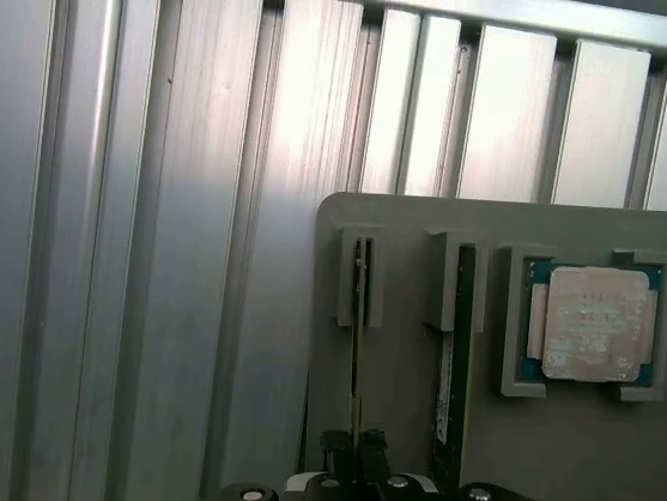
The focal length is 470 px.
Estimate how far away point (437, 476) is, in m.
0.183
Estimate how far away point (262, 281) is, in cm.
19.2
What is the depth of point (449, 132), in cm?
19.2
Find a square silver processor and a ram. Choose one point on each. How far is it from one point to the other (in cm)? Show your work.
Square silver processor: at (599, 321), depth ≈ 17.6 cm
Ram: at (359, 314), depth ≈ 16.3 cm
Offset across the image ≈ 9.1 cm
Depth offset = 17.6 − 16.3 = 1.3 cm
Straight-line distance = √(offset across the image² + depth offset²) = √(9.1² + 1.3²) = 9.2 cm
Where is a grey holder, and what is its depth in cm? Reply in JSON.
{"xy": [569, 463], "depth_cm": 19.4}
